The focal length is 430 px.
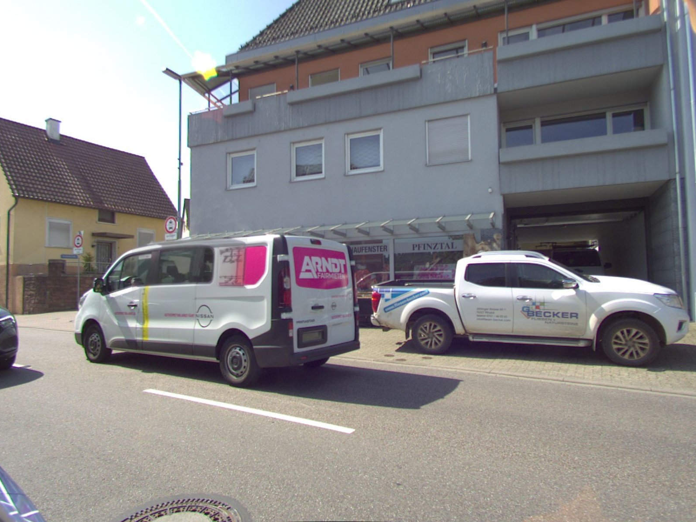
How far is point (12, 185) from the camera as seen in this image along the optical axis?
20790 mm

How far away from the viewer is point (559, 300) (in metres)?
7.19

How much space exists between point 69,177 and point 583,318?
26.3 meters

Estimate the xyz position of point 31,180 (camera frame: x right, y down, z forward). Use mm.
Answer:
(-15657, -3874, 21176)

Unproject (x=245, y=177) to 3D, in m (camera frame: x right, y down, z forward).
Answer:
(-3.52, -2.80, 14.86)

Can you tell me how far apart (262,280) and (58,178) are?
23553 millimetres

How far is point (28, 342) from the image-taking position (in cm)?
1063

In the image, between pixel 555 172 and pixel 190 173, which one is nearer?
pixel 555 172

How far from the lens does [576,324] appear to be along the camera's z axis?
7.10 meters

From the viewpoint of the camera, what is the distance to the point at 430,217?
12010 mm

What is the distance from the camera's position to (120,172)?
91.3 feet

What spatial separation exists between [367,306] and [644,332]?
4.78 meters

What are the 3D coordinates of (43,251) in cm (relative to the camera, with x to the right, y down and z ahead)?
(-1534, -48, 2154)

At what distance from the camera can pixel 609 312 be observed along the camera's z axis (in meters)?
6.87

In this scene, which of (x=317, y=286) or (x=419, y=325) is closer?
(x=317, y=286)

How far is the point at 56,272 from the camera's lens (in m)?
21.6

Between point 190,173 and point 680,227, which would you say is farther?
point 190,173

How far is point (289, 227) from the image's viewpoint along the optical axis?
13658mm

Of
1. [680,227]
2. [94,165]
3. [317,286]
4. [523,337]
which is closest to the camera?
[317,286]

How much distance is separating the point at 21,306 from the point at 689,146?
24901 mm

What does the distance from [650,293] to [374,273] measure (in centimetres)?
458

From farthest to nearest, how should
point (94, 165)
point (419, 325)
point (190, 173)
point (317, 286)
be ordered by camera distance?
point (94, 165)
point (190, 173)
point (419, 325)
point (317, 286)

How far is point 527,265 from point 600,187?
4.78 metres
